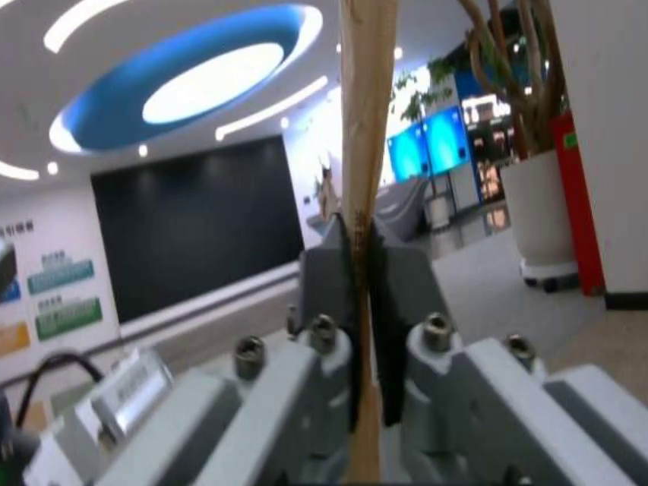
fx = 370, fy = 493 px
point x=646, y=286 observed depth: 115.0 centimeters
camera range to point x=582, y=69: 121.2 centimeters
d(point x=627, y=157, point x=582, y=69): 26.2 centimeters
